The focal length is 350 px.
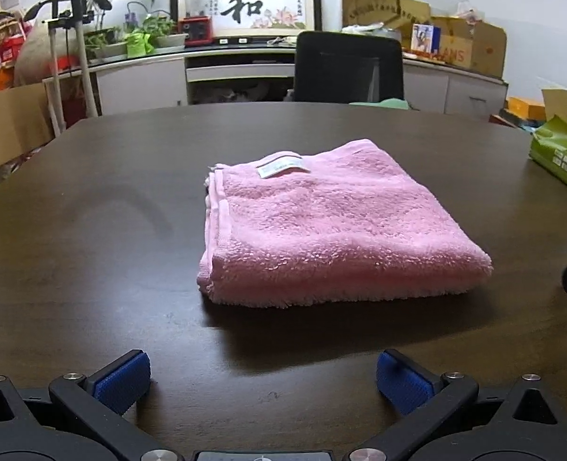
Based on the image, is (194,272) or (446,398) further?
(194,272)

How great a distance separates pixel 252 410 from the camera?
0.13m

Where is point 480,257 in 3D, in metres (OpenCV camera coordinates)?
(0.115, 0.013, 0.184)

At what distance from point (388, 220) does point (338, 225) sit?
0.04 m

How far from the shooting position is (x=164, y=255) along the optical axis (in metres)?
0.23

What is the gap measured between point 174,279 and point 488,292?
7.98 inches

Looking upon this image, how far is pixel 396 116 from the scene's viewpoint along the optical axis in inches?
23.33

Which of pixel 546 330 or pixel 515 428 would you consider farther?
pixel 546 330

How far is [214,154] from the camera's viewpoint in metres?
0.39

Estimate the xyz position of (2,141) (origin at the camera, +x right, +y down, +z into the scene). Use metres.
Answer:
(-1.186, -0.426, 1.123)

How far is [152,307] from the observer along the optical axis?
0.18m

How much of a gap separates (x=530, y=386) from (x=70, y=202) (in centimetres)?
35.9

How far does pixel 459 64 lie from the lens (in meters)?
1.64

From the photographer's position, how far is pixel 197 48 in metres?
1.47

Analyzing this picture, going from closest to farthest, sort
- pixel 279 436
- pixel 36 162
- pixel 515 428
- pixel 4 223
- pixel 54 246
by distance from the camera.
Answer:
pixel 515 428, pixel 279 436, pixel 54 246, pixel 4 223, pixel 36 162

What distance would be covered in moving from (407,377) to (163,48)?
1.77 metres

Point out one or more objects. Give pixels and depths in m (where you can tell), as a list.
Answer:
- black office chair [349, 66]: 1.317 m
- red blender [196, 7]: 1.590 m
- pink towel [332, 225]
- white label [283, 167]: 0.274 m

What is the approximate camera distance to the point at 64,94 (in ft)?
4.61
